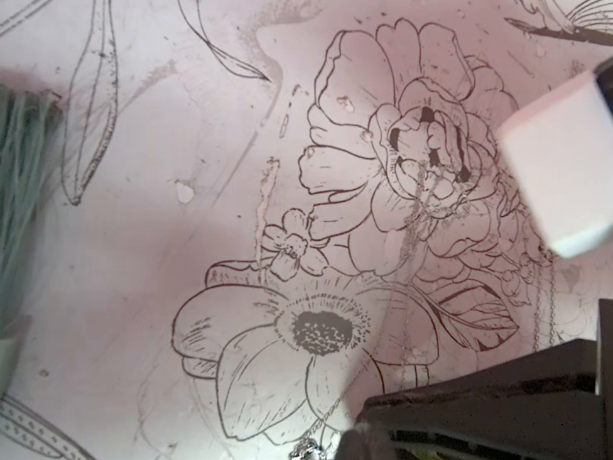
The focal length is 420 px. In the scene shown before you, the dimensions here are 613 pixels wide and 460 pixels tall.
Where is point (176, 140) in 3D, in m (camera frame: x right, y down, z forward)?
(-0.041, -0.028, 0.145)

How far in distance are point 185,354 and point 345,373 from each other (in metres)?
0.056

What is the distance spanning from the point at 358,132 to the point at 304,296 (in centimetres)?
6.2

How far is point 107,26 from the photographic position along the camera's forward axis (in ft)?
0.462

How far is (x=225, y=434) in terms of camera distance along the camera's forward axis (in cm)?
14.6

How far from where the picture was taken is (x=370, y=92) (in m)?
0.165

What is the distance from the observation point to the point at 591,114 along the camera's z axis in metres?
0.068

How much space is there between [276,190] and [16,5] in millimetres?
89

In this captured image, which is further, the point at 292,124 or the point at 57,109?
the point at 292,124

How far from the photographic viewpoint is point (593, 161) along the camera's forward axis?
7.0 centimetres

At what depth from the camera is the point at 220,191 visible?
0.148m

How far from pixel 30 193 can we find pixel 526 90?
0.642 feet

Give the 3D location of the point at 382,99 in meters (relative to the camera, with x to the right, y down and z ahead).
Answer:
(0.031, -0.049, 0.166)

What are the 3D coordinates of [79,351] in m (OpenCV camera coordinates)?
(-0.065, 0.033, 0.136)

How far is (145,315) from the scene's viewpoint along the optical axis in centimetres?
14.1

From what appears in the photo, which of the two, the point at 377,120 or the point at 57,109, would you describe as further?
the point at 377,120

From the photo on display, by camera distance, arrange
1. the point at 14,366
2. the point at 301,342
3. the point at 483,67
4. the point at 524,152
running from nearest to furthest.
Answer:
the point at 524,152 → the point at 14,366 → the point at 301,342 → the point at 483,67

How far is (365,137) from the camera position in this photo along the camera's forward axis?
0.536 ft

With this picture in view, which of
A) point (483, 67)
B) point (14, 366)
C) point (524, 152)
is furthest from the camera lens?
point (483, 67)

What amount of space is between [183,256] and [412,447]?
3.67 inches

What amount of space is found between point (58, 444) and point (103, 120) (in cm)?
8.9

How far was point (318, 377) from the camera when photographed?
155 mm

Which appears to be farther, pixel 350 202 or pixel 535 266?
pixel 535 266
